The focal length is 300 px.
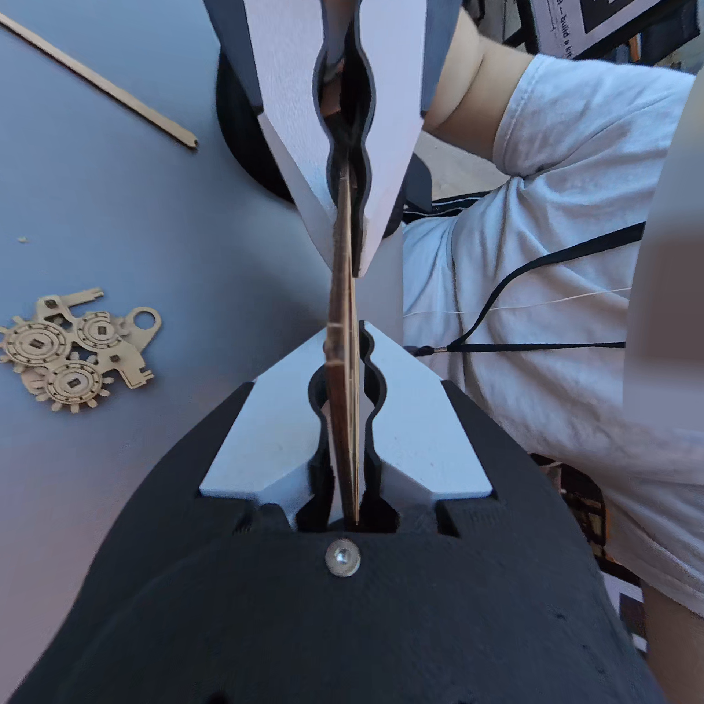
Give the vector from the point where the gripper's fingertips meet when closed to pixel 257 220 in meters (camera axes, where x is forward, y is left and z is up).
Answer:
(0.063, 0.068, 0.082)

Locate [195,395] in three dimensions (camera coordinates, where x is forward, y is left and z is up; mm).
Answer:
(187, 99, -28)

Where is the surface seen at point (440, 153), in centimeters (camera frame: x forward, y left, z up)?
(170.3, -51.1, 114.5)

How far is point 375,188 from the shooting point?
0.383 feet

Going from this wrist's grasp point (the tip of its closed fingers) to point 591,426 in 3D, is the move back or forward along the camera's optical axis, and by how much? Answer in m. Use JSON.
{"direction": "forward", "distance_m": 0.146}

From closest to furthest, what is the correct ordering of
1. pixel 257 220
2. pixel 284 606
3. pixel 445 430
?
pixel 284 606 → pixel 445 430 → pixel 257 220

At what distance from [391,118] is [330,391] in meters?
0.111

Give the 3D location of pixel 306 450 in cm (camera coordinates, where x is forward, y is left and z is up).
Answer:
(7.3, 1.1, -2.4)

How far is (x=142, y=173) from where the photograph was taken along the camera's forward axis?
16.9 centimetres

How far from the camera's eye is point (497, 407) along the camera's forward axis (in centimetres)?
34.1

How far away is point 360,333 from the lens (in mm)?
124

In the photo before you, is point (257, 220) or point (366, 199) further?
point (257, 220)

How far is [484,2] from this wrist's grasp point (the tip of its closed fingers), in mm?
3086

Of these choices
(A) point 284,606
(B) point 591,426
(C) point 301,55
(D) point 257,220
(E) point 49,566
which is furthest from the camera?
(B) point 591,426

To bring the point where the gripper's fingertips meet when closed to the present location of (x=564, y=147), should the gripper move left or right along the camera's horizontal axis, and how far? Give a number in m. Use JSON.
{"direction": "right", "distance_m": 0.228}

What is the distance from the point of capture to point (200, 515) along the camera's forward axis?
0.060 meters

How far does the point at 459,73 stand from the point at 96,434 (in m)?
0.437

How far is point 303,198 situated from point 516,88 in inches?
13.68

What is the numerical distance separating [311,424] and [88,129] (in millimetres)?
199

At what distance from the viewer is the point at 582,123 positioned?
30.1 centimetres

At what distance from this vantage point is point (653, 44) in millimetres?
1801

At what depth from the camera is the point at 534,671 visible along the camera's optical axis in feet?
0.128

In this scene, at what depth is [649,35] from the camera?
1.796m

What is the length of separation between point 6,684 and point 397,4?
0.323m

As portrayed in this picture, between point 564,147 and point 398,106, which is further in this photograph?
point 564,147

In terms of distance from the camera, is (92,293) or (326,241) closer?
(326,241)

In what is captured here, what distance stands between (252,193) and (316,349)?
0.163 meters
